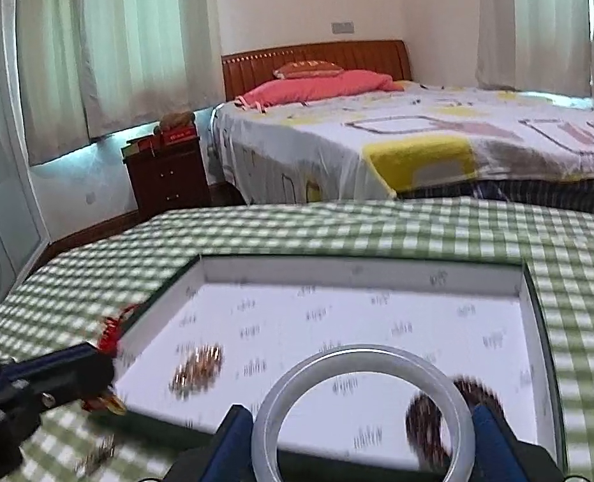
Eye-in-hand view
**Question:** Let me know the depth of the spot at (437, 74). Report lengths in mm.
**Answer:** About 2453 millimetres from the camera.

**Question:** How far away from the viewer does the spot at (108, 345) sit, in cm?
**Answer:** The camera is 16.5 centimetres from the spot at (108, 345).

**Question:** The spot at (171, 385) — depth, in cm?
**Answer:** Looks like 27.8 centimetres.

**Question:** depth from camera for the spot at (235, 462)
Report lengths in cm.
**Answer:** The camera is 9.3 centimetres from the spot at (235, 462).

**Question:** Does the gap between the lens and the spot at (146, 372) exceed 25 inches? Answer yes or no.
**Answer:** no

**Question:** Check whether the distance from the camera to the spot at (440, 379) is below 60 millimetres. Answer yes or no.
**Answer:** no

